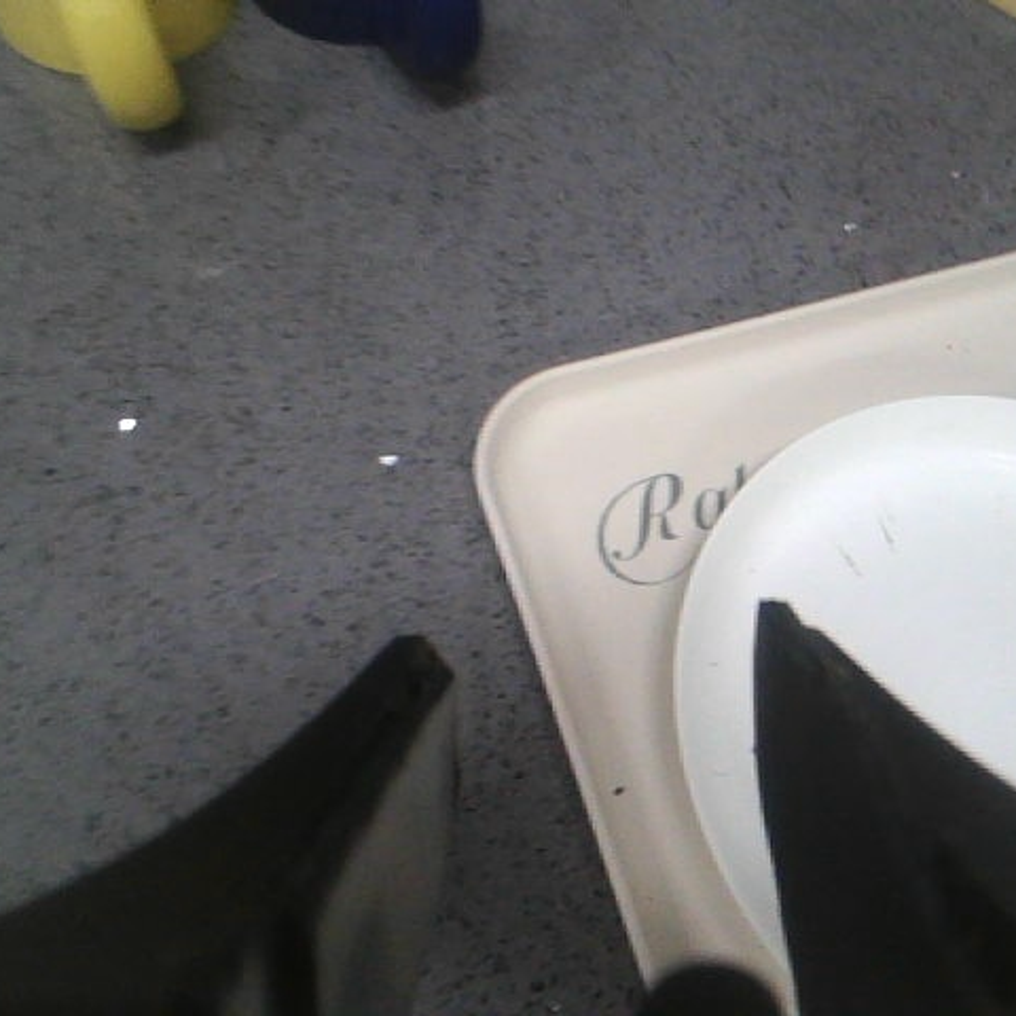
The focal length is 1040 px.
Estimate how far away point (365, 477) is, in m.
0.300
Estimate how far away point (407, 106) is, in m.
0.369
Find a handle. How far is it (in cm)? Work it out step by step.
Pixel: (113, 32)
Edge pixels: (83, 73), (161, 45)
Size in the image = sqrt((161 - 83)^2 + (73 - 45)^2) = 83 px
True size: about 2.4 cm
Depth = focal length * true size / size in the image = 1040 * 2.4 / 83 = 30.1 cm
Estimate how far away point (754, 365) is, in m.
0.324
